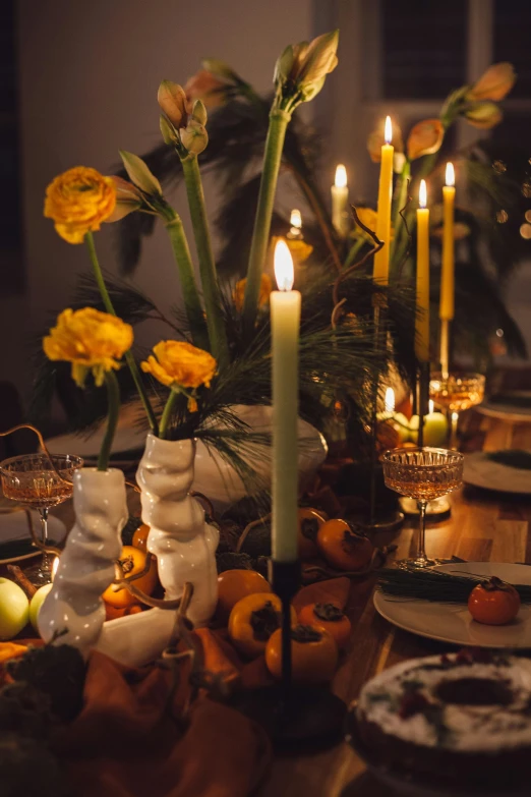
Could you tell me the width of the stemmed wine glass at column 422, row 484? Round it.
Answer: 8 cm
The orange persimmon fruit at column 304, row 655 width? Round it.
Answer: 7 cm
Checking: how far is the stemmed wine glass at column 422, row 484 from the green apple at column 38, row 604? Round it.
Answer: 46 cm
I need the width of the black candle holder at column 292, row 700. Round it.
Answer: 8 cm
Estimate, in the real 3D scene, the distance from the black candle holder at column 292, row 700 to the ribbed white vase at column 177, row 525. Round it.
Answer: 22 cm
Hey, how wide's the tall yellow candle at column 285, row 408? Round it.
Answer: 2 cm
Can you measure the orange persimmon fruit at column 304, row 655 to the tall yellow candle at column 285, row 408? Round it.
Answer: 26 cm
How long does the black candle holder at column 292, row 700 measure from end to end? Round it.
Answer: 17 cm
